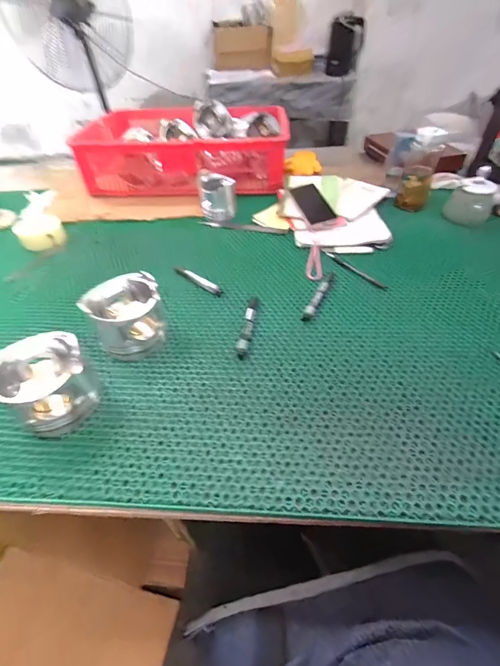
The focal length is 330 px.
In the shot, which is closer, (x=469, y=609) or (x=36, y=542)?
(x=469, y=609)

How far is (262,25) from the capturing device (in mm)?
1833

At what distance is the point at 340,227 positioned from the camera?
782 mm

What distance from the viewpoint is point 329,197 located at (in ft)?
2.898

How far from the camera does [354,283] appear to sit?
0.656 metres

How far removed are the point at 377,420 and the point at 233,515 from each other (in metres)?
0.225

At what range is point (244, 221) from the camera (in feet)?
2.761

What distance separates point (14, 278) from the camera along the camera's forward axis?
0.707m

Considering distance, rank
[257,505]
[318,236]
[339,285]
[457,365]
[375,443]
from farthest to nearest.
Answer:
[318,236], [339,285], [457,365], [375,443], [257,505]

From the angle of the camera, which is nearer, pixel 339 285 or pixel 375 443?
pixel 375 443

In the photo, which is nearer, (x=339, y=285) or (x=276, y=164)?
(x=339, y=285)

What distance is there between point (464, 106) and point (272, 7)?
3.984 ft

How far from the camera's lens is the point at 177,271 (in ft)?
2.291

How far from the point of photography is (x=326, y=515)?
36.4 cm

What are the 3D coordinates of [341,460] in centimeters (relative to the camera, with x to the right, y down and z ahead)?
(11.5, 15.9, 40.8)

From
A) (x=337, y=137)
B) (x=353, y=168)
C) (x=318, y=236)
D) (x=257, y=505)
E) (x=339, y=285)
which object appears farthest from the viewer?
(x=337, y=137)

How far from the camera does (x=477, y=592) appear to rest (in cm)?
43.7

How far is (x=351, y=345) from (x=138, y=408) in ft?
1.134

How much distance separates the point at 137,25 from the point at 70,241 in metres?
2.094

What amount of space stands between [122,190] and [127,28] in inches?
49.15

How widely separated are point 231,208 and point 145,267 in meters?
0.283

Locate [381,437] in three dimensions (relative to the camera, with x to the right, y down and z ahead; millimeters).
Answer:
(172, 138, 427)

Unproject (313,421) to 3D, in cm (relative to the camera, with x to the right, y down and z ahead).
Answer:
(8.7, 12.1, 44.7)
